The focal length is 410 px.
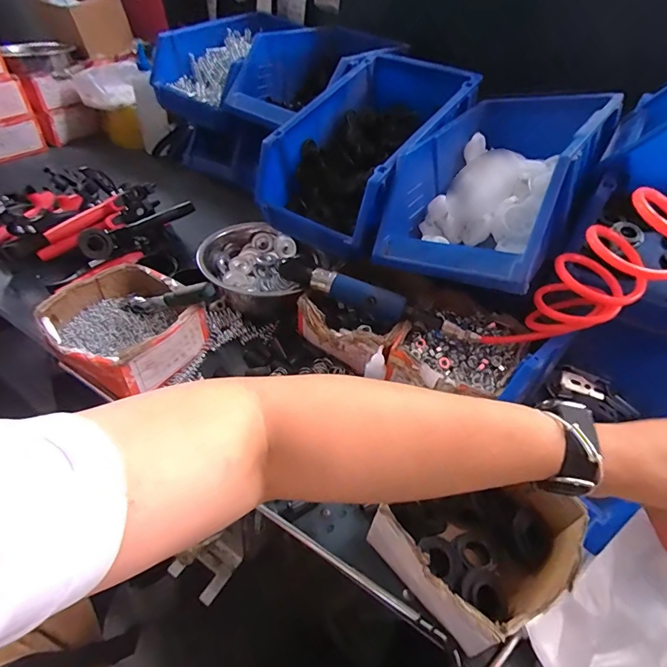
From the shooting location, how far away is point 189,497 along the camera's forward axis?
0.713ft

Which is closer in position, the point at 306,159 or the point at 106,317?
the point at 106,317

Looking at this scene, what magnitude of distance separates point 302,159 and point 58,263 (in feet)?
1.426

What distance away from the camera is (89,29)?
1.119m

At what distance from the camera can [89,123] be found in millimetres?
1056

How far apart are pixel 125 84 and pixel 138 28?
0.782 ft

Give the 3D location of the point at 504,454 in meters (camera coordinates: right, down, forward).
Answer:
(0.112, 0.079, 0.268)

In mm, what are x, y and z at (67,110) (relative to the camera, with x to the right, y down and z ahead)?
(-666, -558, 1026)

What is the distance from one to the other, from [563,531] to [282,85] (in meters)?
0.884

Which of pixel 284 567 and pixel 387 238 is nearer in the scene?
pixel 387 238

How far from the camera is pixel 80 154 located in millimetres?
1058

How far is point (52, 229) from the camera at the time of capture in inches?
26.18

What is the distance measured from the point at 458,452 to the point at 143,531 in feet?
0.622

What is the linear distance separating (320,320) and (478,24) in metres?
0.778

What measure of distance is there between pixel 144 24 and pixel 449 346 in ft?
4.048

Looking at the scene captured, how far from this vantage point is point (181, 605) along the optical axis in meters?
0.805

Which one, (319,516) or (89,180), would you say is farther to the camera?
(89,180)

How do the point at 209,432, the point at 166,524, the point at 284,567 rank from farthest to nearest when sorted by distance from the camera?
1. the point at 284,567
2. the point at 209,432
3. the point at 166,524

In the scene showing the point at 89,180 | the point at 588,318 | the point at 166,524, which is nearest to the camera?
the point at 166,524

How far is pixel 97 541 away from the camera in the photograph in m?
0.180

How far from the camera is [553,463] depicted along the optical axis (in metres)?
0.267

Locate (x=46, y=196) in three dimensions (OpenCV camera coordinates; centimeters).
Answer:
(-51.2, -24.3, 72.8)

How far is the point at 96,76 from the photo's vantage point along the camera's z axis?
99.0 centimetres
